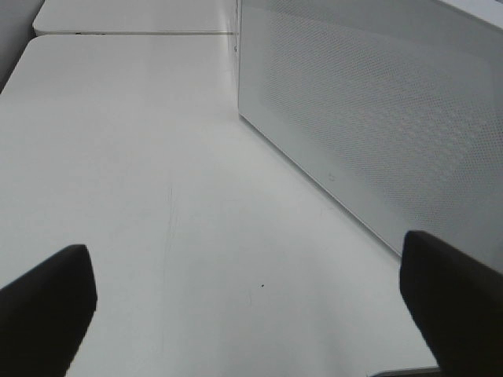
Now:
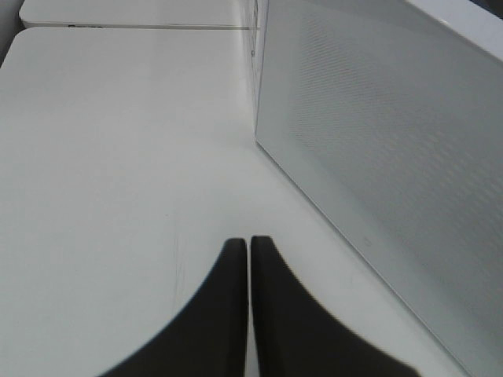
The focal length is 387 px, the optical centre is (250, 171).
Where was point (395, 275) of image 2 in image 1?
[357, 204]
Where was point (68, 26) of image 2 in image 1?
[75, 33]
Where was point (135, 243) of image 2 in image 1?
[134, 191]
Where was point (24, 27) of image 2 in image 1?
[36, 35]
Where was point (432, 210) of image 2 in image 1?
[374, 125]
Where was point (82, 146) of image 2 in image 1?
[88, 121]
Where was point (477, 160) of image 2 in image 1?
[396, 67]
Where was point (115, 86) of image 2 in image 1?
[116, 77]
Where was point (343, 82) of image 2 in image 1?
[300, 32]
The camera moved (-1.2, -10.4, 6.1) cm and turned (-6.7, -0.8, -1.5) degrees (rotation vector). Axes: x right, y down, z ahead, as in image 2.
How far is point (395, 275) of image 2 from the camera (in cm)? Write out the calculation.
In image 1: (357, 204)
Lens distortion: small
With the camera's turn undone = (357, 204) rotated by (6.7, 0.8, 1.5) degrees = (362, 162)
Shift in y = 162 − 275 = -113 px
Pixels from centre = 162 − 171 = -9 px
Depth = (focal length × move down − pixels from centre × move ahead) ÷ shift = (387 × (-10.4) − (-9) × 6.1) ÷ (-113) = (-4024.8 − (-54.9)) ÷ (-113) = -3969.9 ÷ (-113) = 35.1 cm
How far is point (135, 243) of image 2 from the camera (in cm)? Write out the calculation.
In image 1: (134, 191)
Lens distortion: small
With the camera's turn undone = (134, 191) rotated by (6.7, 0.8, 1.5) degrees = (140, 143)
Shift in y = 143 − 243 = -100 px
Pixels from centre = 143 − 171 = -28 px
Depth = (focal length × move down − pixels from centre × move ahead) ÷ shift = (387 × (-10.4) − (-28) × 6.1) ÷ (-100) = (-4024.8 − (-170.8)) ÷ (-100) = -3854 ÷ (-100) = 38.5 cm
